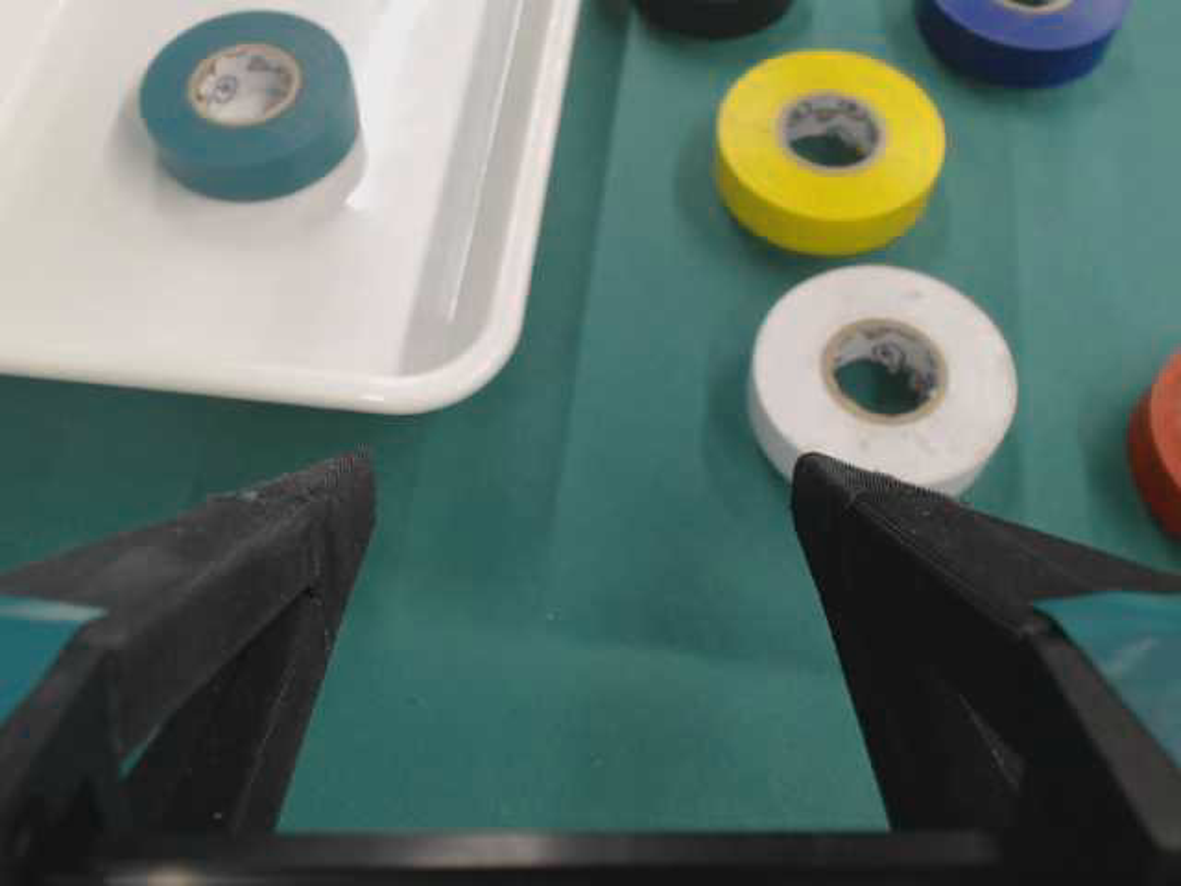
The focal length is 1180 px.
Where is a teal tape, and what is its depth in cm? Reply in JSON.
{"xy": [248, 100], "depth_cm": 41.1}
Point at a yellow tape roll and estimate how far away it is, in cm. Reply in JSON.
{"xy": [831, 137], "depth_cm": 41.0}
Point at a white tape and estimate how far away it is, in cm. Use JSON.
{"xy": [895, 318], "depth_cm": 35.5}
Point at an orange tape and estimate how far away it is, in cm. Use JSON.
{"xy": [1146, 443], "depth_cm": 34.2}
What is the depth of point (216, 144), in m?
0.385
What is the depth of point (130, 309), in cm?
38.0
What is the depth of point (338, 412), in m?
0.362
